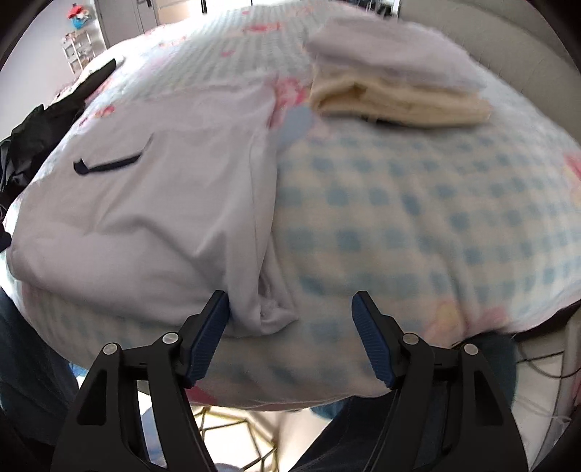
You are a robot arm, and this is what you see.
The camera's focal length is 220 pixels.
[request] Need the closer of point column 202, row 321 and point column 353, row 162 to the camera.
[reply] point column 202, row 321
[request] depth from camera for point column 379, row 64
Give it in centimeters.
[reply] 15.3 centimeters
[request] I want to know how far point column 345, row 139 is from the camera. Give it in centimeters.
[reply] 17.4 centimeters
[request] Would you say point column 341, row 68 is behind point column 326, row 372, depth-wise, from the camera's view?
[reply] yep
